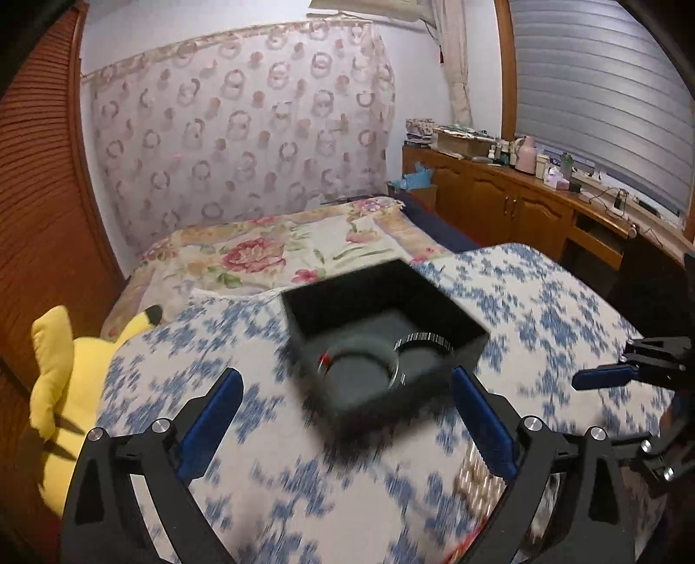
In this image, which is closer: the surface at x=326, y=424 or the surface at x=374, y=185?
surface at x=326, y=424

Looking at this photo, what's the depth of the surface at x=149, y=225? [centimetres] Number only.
156.8

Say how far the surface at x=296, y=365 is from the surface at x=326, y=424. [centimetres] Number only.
6.6

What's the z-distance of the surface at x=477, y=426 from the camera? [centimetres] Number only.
8.1

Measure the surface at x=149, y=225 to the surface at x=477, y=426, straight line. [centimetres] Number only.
222.0

